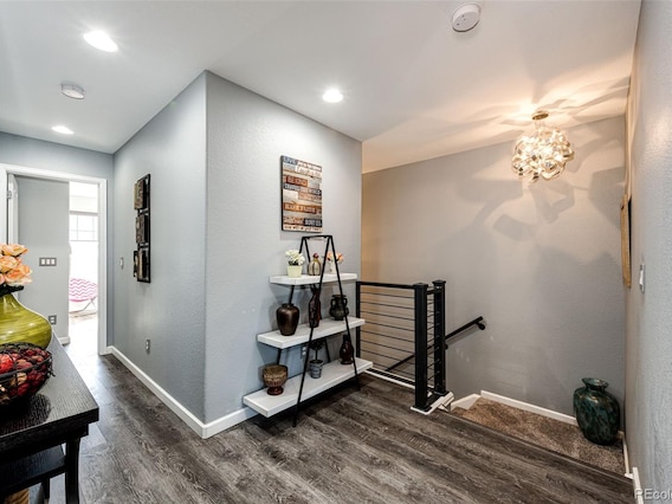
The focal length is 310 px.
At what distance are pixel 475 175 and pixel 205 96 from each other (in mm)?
3063

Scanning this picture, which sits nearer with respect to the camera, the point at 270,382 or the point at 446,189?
the point at 270,382

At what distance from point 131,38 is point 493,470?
333 centimetres

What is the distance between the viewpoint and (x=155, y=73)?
219 centimetres

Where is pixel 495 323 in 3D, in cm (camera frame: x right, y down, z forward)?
(183, 83, 365)

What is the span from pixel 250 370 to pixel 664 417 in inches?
89.6

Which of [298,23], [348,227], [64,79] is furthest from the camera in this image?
[348,227]

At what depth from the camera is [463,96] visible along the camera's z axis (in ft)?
8.48

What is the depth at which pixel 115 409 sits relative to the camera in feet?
8.30

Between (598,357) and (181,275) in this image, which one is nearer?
(181,275)

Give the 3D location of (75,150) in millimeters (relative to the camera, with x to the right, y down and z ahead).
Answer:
(-3030, -1174, 3611)

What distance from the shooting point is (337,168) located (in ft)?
10.6

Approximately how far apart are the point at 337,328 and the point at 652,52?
2.46 meters

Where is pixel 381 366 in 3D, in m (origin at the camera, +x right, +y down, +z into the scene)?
(0.65, 1.65, 4.54)

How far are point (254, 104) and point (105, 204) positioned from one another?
2623 mm

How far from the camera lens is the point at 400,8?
1.65 metres

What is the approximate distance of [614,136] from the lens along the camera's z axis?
9.81ft

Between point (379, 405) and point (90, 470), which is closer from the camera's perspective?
point (90, 470)

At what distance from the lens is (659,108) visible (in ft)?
4.03

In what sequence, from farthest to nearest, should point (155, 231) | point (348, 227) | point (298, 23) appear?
point (348, 227) → point (155, 231) → point (298, 23)

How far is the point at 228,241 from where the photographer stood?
2.29 m

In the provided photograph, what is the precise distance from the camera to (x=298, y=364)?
2.83 meters

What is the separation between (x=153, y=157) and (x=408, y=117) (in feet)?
7.92
